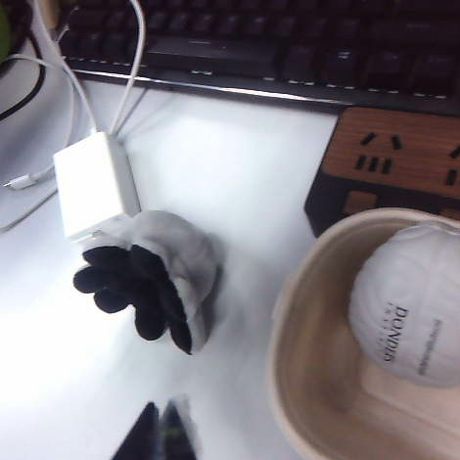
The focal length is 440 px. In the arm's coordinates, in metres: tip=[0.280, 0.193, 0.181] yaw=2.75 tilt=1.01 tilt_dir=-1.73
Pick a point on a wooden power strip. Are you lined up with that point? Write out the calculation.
Wooden power strip: pixel (431, 161)
Where the gripper would land if lowered straight down: (270, 420)
Gap right in the image ≈ 0.081 m
Gap up in the image ≈ 0.118 m
Image right, in the arm's axes = (cos(yaw), sin(yaw)) = (cos(2.75), sin(2.75)) = (-0.924, 0.382)
Image up, in the arm's axes = (-sin(yaw), cos(yaw)) = (-0.382, -0.924)
Move = gap right * image right + gap up * image up = 0.081 * (-0.924, 0.382) + 0.118 * (-0.382, -0.924) = (-0.120, -0.078) m
Goal = tip + move = (0.280, 0.193) + (-0.120, -0.078) = (0.160, 0.115) m
Length of the move = sqrt((-0.120)^2 + (-0.078)^2) = 0.143 m
Lined up (within 0.02 m)? 0.143 >= 0.02, so no
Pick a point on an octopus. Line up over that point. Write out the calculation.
Octopus: pixel (161, 262)
Where the gripper would land if lowered straight down: (270, 420)
Gap right in the image ≈ -0.045 m
Gap up in the image ≈ 0.068 m
Image right, in the arm's axes = (cos(yaw), sin(yaw)) = (cos(2.75), sin(2.75)) = (-0.924, 0.382)
Image up, in the arm's axes = (-sin(yaw), cos(yaw)) = (-0.382, -0.924)
Move = gap right * image right + gap up * image up = -0.045 * (-0.924, 0.382) + 0.068 * (-0.382, -0.924) = (0.016, -0.080) m
Goal = tip + move = (0.280, 0.193) + (0.016, -0.080) = (0.296, 0.113) m
Length of the move = sqrt(0.016^2 + (-0.080)^2) = 0.082 m
Lined up before the move (within 0.02 m)? 0.082 >= 0.02, so no
